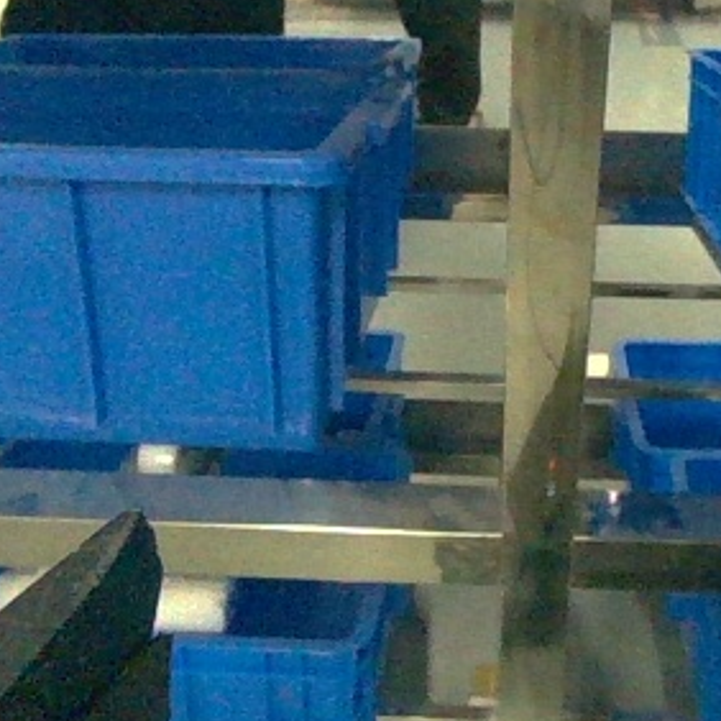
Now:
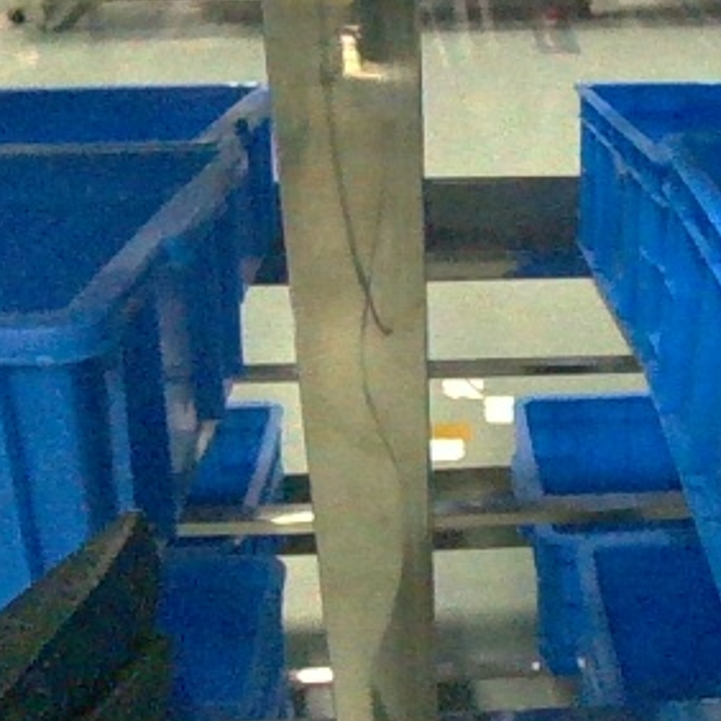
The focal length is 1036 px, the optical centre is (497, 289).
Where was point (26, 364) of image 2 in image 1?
[285, 185]
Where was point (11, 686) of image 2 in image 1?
on the gripper
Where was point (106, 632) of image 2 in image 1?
on the gripper
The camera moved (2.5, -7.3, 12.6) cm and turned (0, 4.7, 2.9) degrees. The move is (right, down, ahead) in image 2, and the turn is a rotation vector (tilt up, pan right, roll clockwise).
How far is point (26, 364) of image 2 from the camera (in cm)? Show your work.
Same point in image 1: (285, 185)
Lens distortion: small
Corrected for the turn = (285, 185) rotated by (0, -4.7, -2.9) degrees = (190, 196)
Disparity in y = 196 - 364 = -168 px
Pixels from centre = 196 - 289 = -93 px
Depth = (focal length · move down - pixels from centre · move ahead) / disparity = (1036 · (-7.3) - (-93) · 12.6) / (-168) = (-7562.8 - (-1171.8)) / (-168) = -6391 / (-168) = 38.0 cm
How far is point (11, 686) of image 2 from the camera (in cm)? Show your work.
Same point in image 1: it moves with the camera, so can't triangulate
Depth ≈ 7.6 cm
